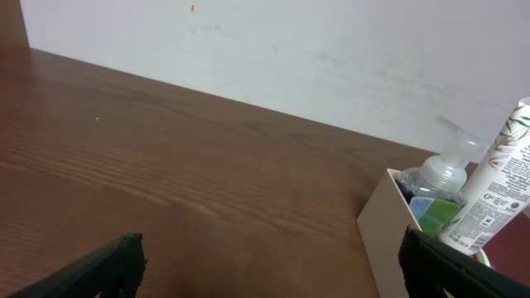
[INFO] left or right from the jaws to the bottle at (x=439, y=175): Right.
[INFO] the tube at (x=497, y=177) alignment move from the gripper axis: 9.6 inches to the right, 3.1 inches down.
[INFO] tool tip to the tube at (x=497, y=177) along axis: 6.7 inches.
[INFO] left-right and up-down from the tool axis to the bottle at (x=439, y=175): 7.1 inches to the right, 2.9 inches down.
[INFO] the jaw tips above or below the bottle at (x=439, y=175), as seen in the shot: Below.
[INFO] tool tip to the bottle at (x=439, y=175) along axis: 6.6 inches.
